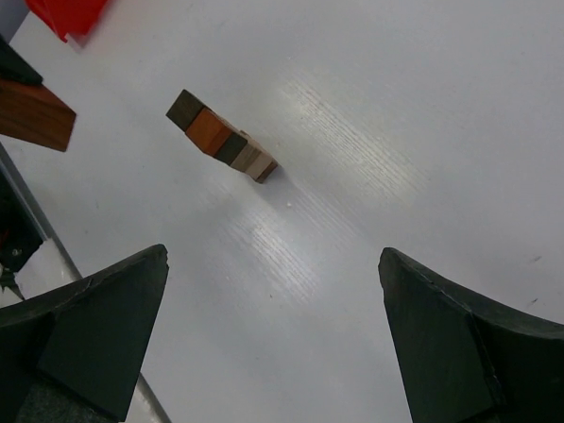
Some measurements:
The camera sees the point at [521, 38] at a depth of 0.333 m.
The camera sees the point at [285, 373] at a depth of 0.386 m.
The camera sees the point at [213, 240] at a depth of 0.438 m.
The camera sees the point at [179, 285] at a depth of 0.450 m.
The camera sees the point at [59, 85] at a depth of 0.585 m.
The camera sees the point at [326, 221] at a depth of 0.387 m.
